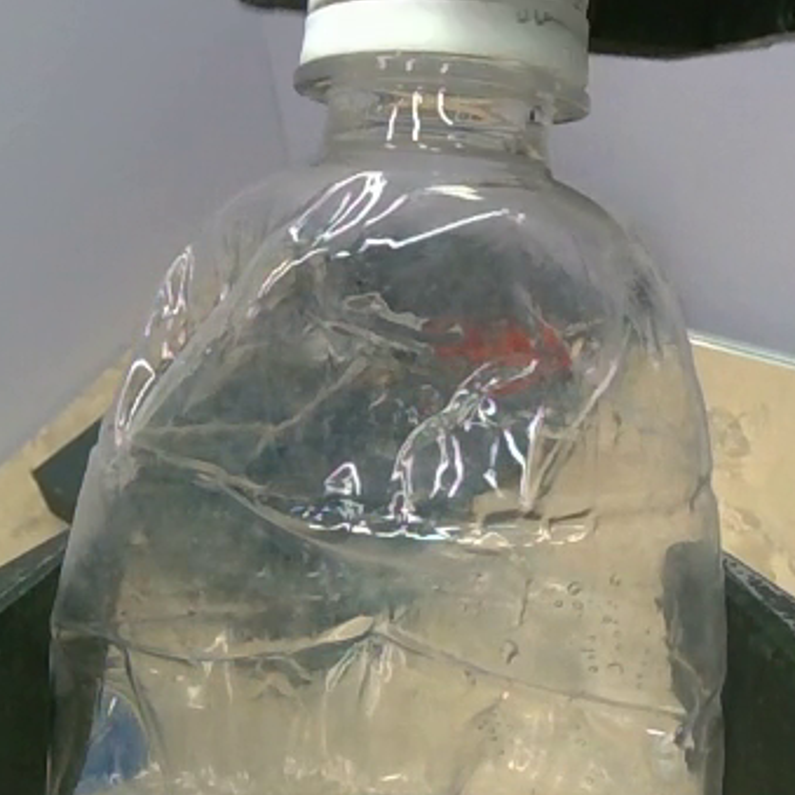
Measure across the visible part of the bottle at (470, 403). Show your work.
Real size ~ 6.3 cm
Opposite edges: (121, 390), (702, 412)
Size in pixels = sqrt((702 - 121)**2 + (412 - 390)**2) = 581 px
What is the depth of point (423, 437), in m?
0.10
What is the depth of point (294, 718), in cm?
10.1
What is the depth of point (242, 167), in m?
1.00
